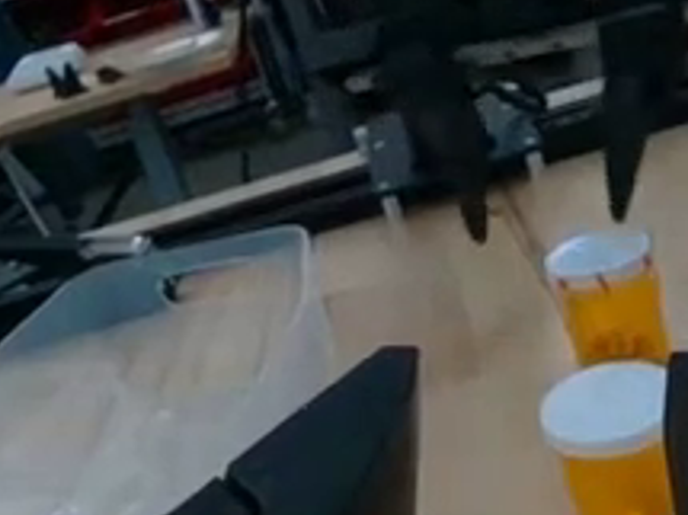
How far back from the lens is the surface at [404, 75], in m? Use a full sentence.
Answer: Looking through the camera, the surface at [404, 75] is about 0.43 meters away.
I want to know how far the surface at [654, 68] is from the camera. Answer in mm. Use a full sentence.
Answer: The z-distance from the camera to the surface at [654, 68] is 398 millimeters.
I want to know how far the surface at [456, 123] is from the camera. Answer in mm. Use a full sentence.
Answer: The surface at [456, 123] appears at a camera distance of 437 millimeters.
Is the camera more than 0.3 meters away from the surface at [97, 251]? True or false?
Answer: True
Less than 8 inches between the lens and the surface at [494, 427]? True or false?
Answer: False
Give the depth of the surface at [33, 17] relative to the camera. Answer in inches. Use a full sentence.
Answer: Seen from the camera, the surface at [33, 17] lies at a depth of 139 inches.
